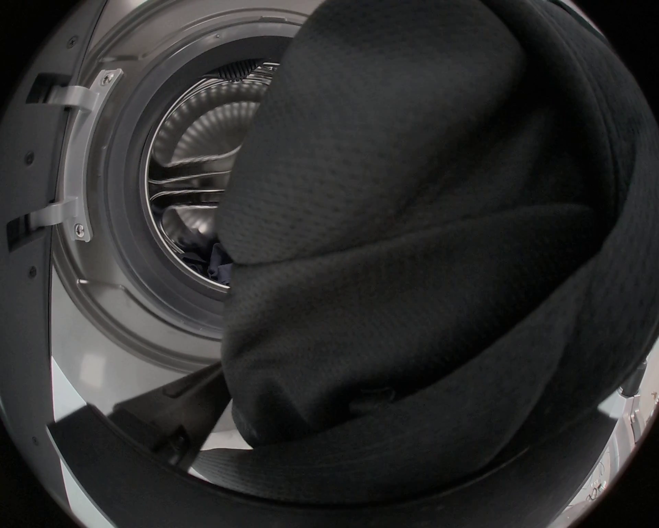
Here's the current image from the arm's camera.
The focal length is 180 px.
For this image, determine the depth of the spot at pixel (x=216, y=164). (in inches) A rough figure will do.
12
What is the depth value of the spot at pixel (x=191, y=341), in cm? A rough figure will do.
15
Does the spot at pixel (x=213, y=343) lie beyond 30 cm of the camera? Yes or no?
no
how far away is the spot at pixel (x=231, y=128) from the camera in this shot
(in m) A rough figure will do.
0.29
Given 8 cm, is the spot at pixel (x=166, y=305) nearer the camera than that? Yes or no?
no
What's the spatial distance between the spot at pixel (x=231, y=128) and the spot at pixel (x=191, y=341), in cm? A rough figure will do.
40
